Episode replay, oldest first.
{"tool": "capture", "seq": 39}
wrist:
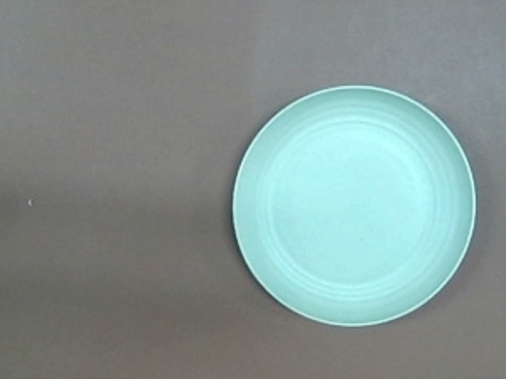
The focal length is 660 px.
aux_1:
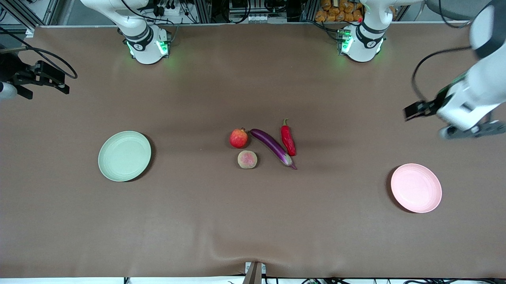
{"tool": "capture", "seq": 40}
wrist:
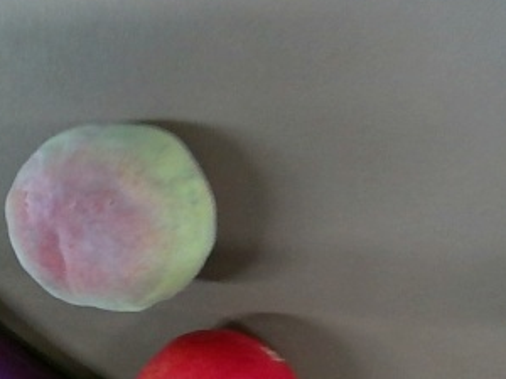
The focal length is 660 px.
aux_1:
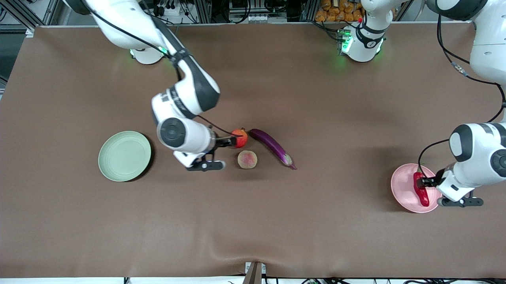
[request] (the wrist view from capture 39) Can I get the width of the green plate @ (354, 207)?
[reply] Somewhere near 22.6 centimetres.
